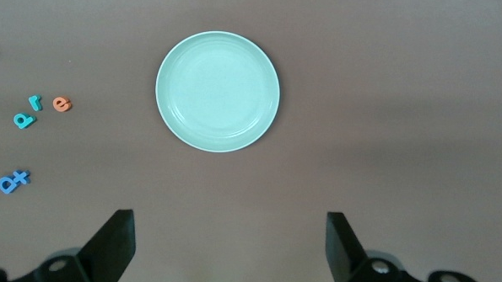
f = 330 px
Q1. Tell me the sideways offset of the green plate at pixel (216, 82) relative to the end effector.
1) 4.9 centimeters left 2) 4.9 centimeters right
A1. 1) 4.9 centimeters left

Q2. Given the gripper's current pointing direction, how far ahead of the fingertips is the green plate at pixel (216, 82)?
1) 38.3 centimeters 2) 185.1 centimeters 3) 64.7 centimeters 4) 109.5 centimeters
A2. 1) 38.3 centimeters

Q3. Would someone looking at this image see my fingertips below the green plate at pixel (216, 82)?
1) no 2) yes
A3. 2) yes

